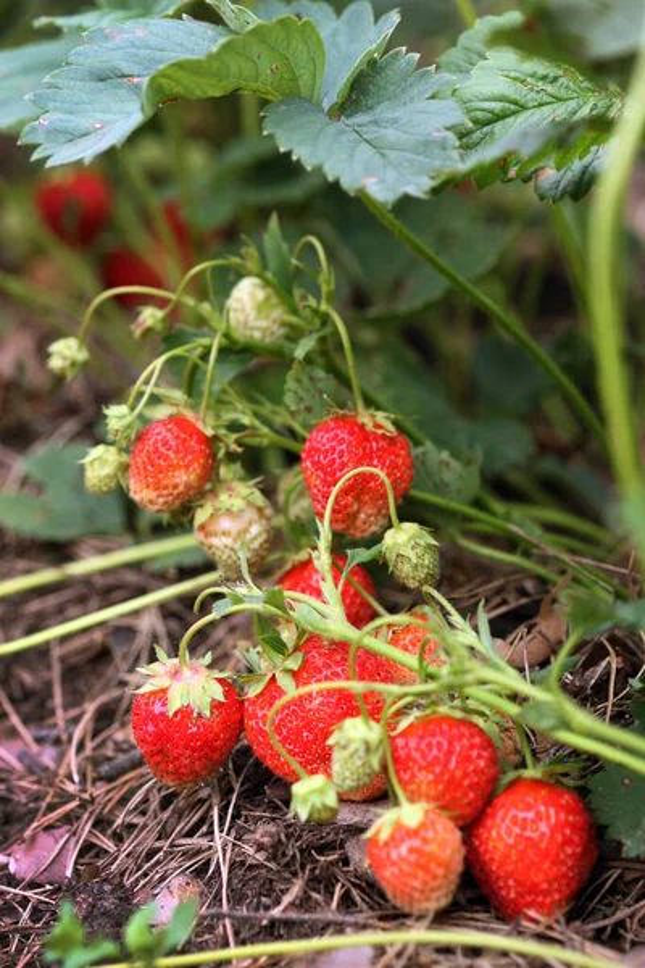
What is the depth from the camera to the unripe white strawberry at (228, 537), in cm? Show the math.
Edge pixels: (233, 481), (233, 580)
Physical span parallel to the image plane ≈ 2.6 cm
Span in pixels = 580 - 481 = 99 px
Focal length ≈ 1950 px
Distance = focal length · physical span / span in pixels = 1950 · 2.6 / 99 = 51.2 cm
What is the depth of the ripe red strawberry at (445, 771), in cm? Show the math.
Edge pixels: (460, 717), (460, 827)
Physical span parallel to the image plane ≈ 2.5 cm
Span in pixels = 827 - 717 = 110 px
Distance = focal length · physical span / span in pixels = 1950 · 2.5 / 110 = 44.3 cm
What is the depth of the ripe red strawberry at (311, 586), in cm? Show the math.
Edge pixels: (287, 569), (376, 615)
Physical span parallel to the image plane ≈ 2.7 cm
Span in pixels = √((376 - 287)² + (615 - 569)²) = 100 px
Distance = focal length · physical span / span in pixels = 1950 · 2.7 / 100 = 52.6 cm
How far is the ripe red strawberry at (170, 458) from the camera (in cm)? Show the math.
Edge pixels: (170, 415), (170, 513)
Physical span parallel to the image plane ≈ 2.6 cm
Span in pixels = 513 - 415 = 98 px
Distance = focal length · physical span / span in pixels = 1950 · 2.6 / 98 = 51.7 cm
